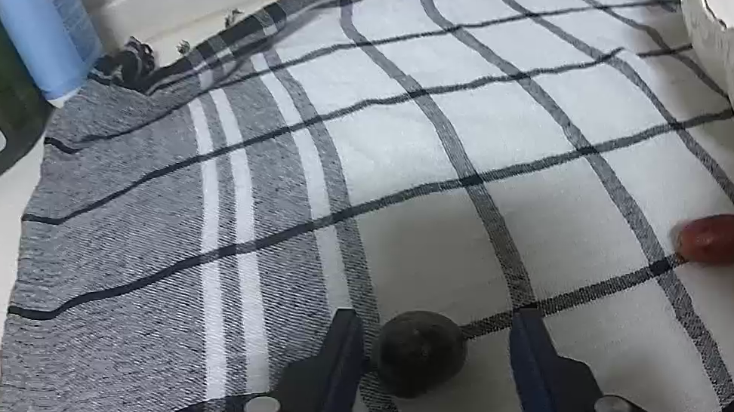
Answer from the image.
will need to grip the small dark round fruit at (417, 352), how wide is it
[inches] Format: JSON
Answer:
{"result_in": 1.1}
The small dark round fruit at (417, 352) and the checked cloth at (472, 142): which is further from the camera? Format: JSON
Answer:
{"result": "checked cloth"}
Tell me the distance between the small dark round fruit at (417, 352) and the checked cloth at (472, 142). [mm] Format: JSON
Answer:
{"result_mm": 107}
